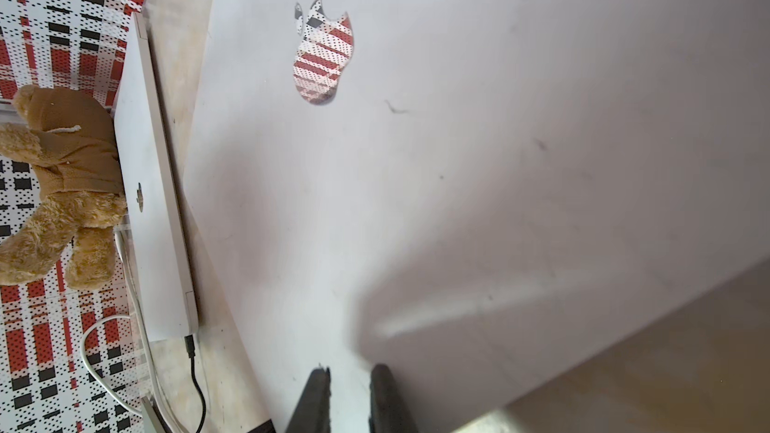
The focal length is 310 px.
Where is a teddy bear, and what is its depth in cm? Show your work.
Position in the image: (64, 142)
Edge pixels: (51, 269), (60, 88)
Size in pixels = √((60 − 51)² + (269 − 88)²) = 181 px
True size ≈ 27.2 cm
Distance = focal length × true size ÷ size in pixels = 310 × 27.2 ÷ 181 = 46.6 cm
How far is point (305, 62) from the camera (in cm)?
11.6
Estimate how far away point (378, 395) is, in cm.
8.5
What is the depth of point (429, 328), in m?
0.086
